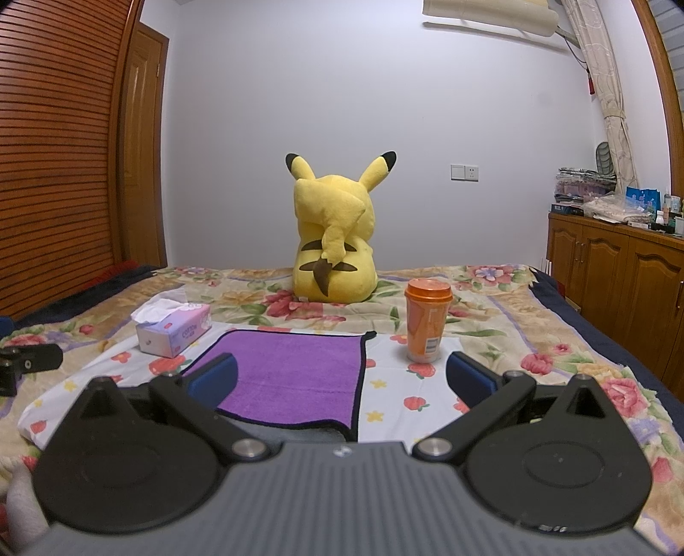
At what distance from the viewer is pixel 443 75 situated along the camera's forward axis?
154.4cm

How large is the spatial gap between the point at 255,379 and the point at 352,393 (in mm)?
155

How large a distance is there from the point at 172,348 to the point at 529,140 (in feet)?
6.769

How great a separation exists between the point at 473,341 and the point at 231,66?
2090 millimetres

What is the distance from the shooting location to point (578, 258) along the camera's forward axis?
136.9cm

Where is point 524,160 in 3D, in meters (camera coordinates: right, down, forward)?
(1.110, -0.742, 1.615)

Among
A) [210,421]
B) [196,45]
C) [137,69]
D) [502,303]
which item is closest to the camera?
[210,421]

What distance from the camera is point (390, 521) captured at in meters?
0.038

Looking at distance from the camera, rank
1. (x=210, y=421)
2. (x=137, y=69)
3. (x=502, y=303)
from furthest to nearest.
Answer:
(x=137, y=69) > (x=502, y=303) > (x=210, y=421)

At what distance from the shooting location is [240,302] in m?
0.893

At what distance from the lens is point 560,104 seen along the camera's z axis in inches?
57.63

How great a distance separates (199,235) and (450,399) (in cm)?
196.3

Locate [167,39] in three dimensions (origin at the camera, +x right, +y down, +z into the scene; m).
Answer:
(-1.289, -1.765, 1.528)

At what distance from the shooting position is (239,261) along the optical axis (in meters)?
1.975

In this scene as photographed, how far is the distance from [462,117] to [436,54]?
451 millimetres

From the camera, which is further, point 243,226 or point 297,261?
point 243,226

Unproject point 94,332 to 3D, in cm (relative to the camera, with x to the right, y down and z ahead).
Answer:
(-60.6, 12.4, 58.6)

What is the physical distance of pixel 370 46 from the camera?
153.6 centimetres

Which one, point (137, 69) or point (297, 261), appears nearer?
point (297, 261)

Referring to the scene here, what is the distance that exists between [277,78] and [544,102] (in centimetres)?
171.0

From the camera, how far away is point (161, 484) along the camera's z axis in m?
0.040

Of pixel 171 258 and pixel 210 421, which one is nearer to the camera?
pixel 210 421

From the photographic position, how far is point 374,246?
187.1cm
